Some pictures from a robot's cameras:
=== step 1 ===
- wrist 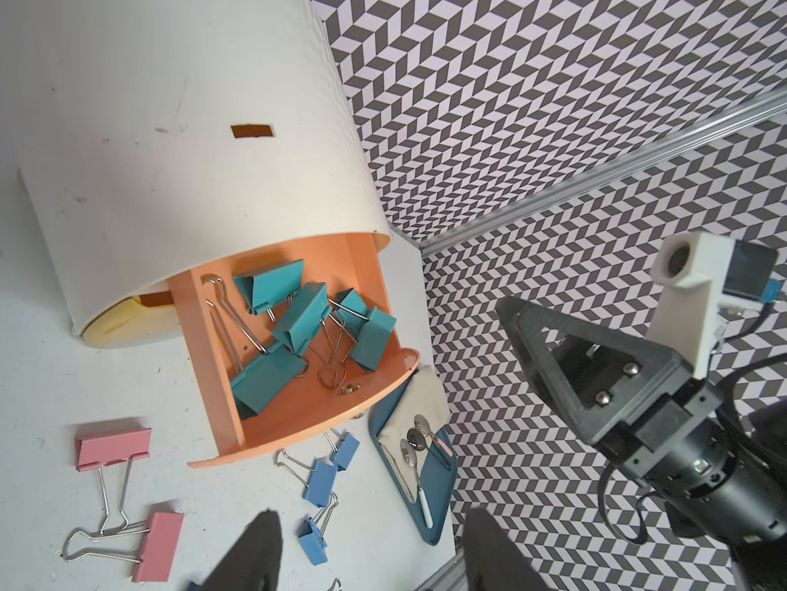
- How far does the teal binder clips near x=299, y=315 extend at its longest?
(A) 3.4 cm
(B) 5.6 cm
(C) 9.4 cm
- (B)
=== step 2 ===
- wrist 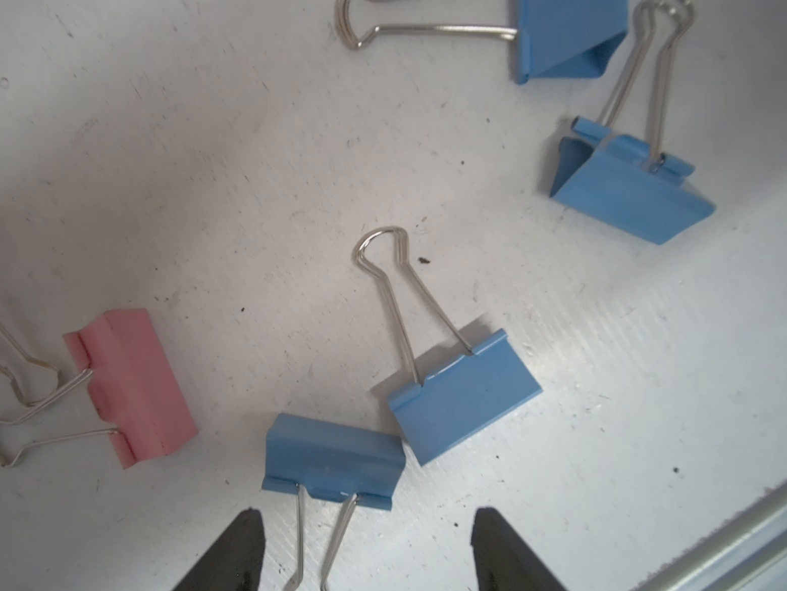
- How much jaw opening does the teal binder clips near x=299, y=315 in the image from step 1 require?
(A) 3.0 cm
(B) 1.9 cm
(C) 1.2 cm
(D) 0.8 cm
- (A)
